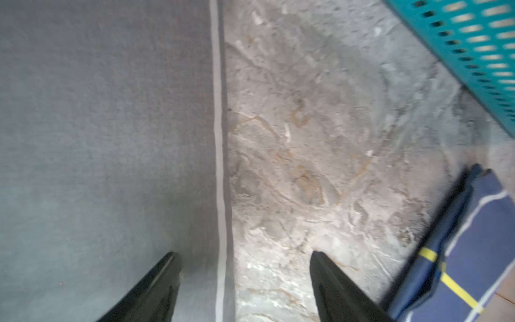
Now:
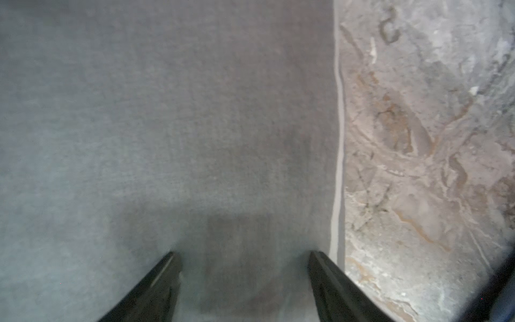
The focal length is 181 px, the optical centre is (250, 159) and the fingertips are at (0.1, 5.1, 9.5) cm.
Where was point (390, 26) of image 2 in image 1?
[300, 114]
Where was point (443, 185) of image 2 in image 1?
[350, 224]
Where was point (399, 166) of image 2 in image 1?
[314, 216]
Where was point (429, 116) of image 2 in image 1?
[336, 176]
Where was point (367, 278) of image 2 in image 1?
[295, 301]
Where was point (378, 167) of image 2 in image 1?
[297, 218]
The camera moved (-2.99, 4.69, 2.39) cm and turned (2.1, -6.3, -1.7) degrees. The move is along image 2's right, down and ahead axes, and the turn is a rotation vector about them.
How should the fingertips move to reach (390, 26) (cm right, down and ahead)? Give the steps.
In image 1: (300, 114)
Lens distortion: small
Without the rotation = (300, 114) rotated by (-2.1, 6.3, 1.7) degrees = (323, 121)
Shift in y = 121 - 26 = 95 px
Pixels from centre = 121 - 159 = -38 px
Depth = (focal length * move down - pixels from centre * move ahead) / shift = (181 * 4.69 - (-38) * 2.39) / 95 = (848.89 - (-90.82)) / 95 = 939.71 / 95 = 9.9 cm
Right of the camera ~ 7.8 cm
Down from the camera ~ -6.8 cm
From the fingertips = (right, down, depth) - fingertips = (7.8, -6.8, 9.9) - (0.1, 5.1, 9.5) = (7.7, -11.9, 0.4) cm
Is that point where the fingertips would close? no
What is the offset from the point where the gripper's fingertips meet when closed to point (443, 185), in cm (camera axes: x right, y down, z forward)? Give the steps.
In image 1: (350, 224)
Lens distortion: small
Without the rotation = (350, 224) rotated by (-2.1, 6.3, 1.7) degrees = (377, 240)
Shift in x = 377 - 443 = -66 px
Pixels from centre = 377 - 250 = 127 px
Depth = (focal length * move right - pixels from centre * move ahead) / shift = (181 * (-2.99) - 127 * 2.39) / (-66) = (-541.19 - 303.53) / (-66) = -844.72 / (-66) = 12.8 cm
Right of the camera ~ 13.8 cm
Down from the camera ~ 1.7 cm
From the fingertips = (right, down, depth) - fingertips = (13.8, 1.7, 12.8) - (0.1, 5.1, 9.5) = (13.7, -3.4, 3.3) cm
Is that point where the fingertips would close? no
